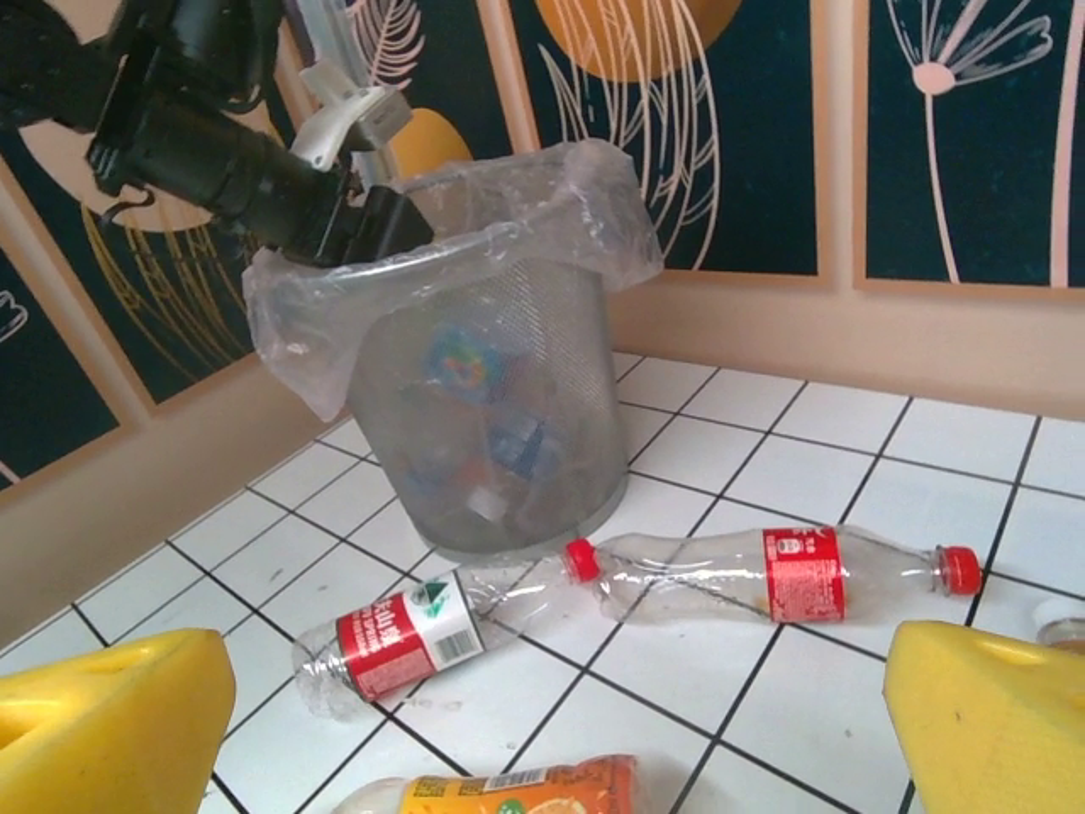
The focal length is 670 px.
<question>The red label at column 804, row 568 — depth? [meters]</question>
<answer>0.420m.</answer>
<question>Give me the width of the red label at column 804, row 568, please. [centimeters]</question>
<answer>4.5cm.</answer>
